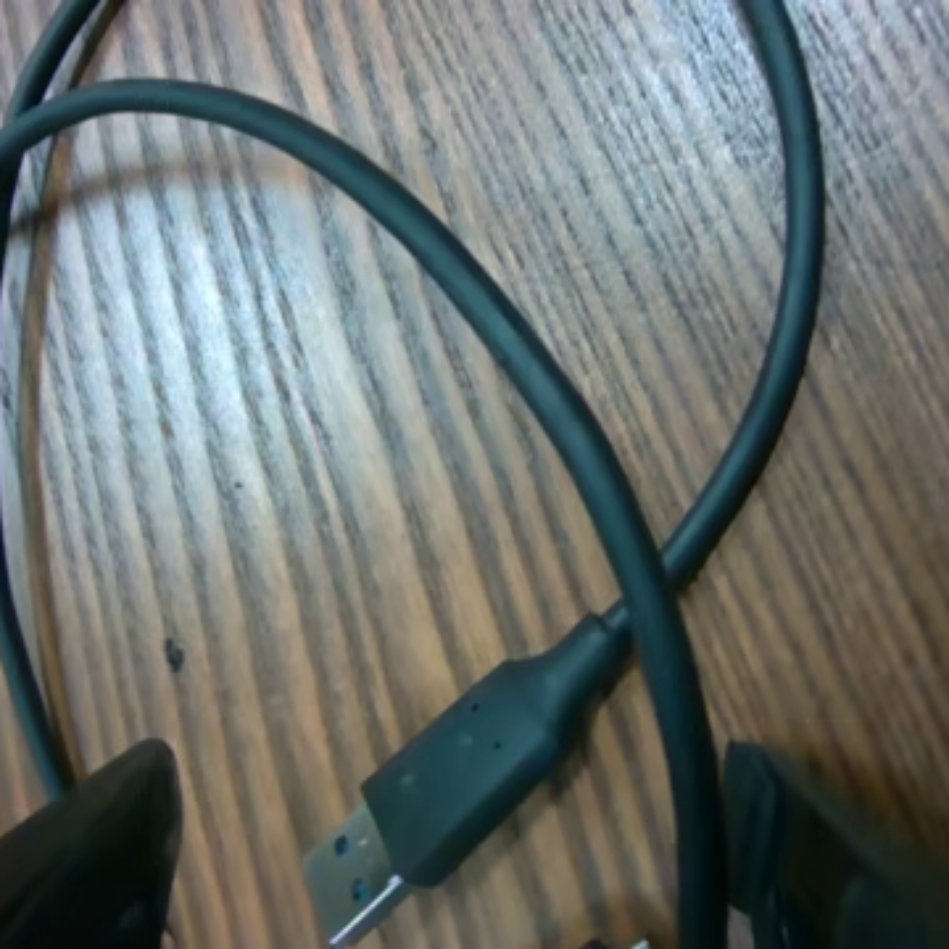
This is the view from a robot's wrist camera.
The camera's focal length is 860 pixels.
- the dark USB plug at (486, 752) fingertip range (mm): 6
